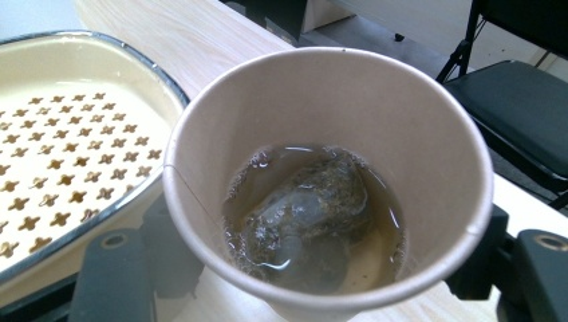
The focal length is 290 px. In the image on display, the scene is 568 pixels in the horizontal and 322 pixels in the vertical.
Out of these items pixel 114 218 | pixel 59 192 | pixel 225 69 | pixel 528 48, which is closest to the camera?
pixel 114 218

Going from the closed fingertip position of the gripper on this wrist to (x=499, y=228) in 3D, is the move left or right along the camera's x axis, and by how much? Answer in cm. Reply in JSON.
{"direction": "right", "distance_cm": 4.1}

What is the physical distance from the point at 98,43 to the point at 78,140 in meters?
0.06

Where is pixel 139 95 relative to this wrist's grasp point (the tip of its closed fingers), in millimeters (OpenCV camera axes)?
(-92, -44, 56)

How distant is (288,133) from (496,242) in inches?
2.84

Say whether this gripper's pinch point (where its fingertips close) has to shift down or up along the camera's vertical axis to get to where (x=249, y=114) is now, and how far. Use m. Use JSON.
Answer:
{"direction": "up", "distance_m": 0.022}

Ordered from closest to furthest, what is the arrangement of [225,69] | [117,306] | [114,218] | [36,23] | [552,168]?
1. [117,306]
2. [114,218]
3. [36,23]
4. [225,69]
5. [552,168]

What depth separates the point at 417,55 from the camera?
1711 mm

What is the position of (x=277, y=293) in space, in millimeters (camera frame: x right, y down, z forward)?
(-1, 23, 51)

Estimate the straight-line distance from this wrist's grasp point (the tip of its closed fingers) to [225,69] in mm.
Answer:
313

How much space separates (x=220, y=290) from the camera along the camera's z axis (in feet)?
0.66

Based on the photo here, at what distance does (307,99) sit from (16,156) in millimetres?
144

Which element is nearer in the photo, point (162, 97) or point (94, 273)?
point (94, 273)

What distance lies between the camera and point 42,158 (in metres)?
0.14

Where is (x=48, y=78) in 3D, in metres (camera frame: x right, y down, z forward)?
(-0.138, -0.048, 0.170)

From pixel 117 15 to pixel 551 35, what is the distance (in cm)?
82.7

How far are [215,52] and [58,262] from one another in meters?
0.37

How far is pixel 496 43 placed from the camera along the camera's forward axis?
1.12 m

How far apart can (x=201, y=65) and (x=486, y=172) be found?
0.38 metres

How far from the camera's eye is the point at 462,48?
2.614 feet

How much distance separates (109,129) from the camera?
0.16 metres

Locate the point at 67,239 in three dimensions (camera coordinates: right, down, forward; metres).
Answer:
(-0.065, 0.024, 0.087)

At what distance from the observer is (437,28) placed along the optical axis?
1.30m

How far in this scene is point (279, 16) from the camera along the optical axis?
150.6 centimetres

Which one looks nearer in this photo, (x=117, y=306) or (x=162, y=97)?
(x=117, y=306)

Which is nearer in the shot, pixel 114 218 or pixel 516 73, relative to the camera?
pixel 114 218

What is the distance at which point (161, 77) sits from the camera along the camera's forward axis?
5.81 inches
